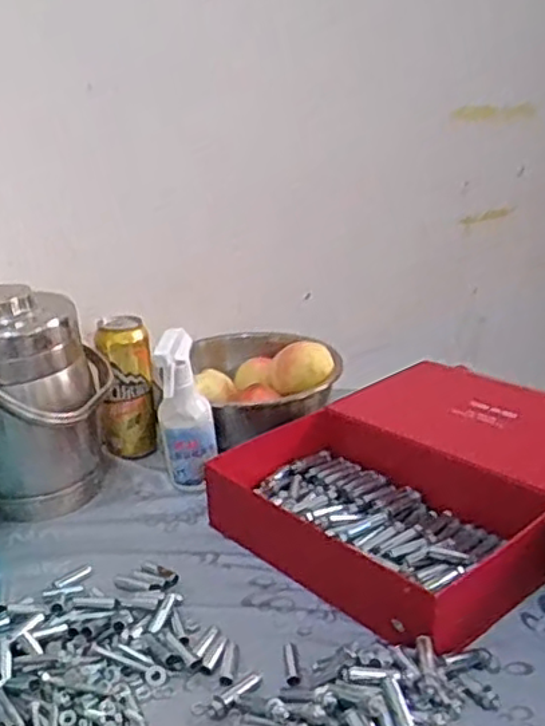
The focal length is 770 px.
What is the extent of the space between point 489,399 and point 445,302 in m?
0.684

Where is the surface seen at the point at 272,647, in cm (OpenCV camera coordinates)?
(0.0, 23.8, 61.6)

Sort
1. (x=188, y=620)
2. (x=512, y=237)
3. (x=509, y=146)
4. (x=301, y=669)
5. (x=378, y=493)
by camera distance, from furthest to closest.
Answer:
(x=512, y=237), (x=509, y=146), (x=378, y=493), (x=188, y=620), (x=301, y=669)

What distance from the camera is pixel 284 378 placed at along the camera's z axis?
0.942 m

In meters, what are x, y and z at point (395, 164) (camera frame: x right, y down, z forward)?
(0.213, -0.340, 1.416)

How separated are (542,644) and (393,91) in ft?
3.255

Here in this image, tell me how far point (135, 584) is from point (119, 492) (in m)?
0.193

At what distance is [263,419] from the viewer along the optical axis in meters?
0.923

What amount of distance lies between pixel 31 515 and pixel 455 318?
98.0 cm

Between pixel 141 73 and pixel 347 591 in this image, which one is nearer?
pixel 347 591

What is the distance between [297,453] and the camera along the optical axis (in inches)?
33.98

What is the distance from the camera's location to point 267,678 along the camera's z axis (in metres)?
0.585

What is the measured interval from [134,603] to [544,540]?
36.3 centimetres

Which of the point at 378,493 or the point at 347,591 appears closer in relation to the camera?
the point at 347,591

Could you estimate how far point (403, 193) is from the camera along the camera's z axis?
144.1cm

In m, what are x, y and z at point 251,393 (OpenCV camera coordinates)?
(-0.027, 0.039, 0.940)

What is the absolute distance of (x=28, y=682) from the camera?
572 mm

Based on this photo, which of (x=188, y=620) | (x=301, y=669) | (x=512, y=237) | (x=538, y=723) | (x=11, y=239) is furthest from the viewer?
(x=512, y=237)

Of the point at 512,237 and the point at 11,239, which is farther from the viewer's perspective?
the point at 512,237

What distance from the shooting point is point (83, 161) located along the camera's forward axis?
0.992 m

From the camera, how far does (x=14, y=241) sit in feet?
3.194

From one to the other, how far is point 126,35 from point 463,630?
0.777 m

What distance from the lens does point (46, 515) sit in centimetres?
82.9
